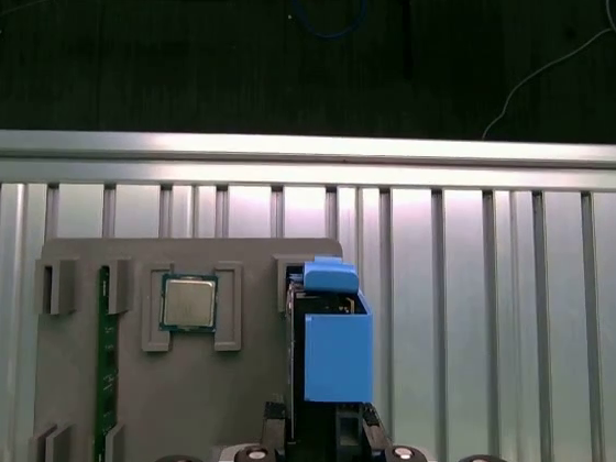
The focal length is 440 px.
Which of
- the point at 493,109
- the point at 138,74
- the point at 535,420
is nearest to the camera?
the point at 535,420

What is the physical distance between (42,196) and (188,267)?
0.116m

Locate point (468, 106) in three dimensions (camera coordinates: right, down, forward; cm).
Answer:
(44.1, -34.4, 120.4)

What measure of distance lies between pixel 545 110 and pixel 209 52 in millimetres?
941

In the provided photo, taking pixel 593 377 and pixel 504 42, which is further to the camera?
pixel 504 42

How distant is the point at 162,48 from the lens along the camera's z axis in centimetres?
111.1

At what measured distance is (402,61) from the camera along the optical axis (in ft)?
3.884

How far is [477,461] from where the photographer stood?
0.106 metres

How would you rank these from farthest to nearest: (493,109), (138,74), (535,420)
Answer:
(493,109) → (138,74) → (535,420)

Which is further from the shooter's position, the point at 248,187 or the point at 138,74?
the point at 138,74

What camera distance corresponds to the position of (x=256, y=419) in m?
0.294

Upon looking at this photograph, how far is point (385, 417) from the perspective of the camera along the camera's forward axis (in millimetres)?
310

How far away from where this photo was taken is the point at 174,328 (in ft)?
0.930

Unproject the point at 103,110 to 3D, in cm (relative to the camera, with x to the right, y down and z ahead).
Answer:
(-51.9, -30.7, 108.7)

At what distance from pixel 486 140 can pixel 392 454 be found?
122.9cm

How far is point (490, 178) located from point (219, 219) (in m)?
0.204

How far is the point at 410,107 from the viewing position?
1179 millimetres

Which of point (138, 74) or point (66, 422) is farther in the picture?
point (138, 74)

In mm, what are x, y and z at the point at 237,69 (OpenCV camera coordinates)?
(-185, -420, 1127)

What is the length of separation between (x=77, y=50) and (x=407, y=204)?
1.110 meters

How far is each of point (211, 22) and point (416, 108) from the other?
589mm

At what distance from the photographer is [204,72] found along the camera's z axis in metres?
1.117

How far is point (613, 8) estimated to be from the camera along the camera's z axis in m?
1.290
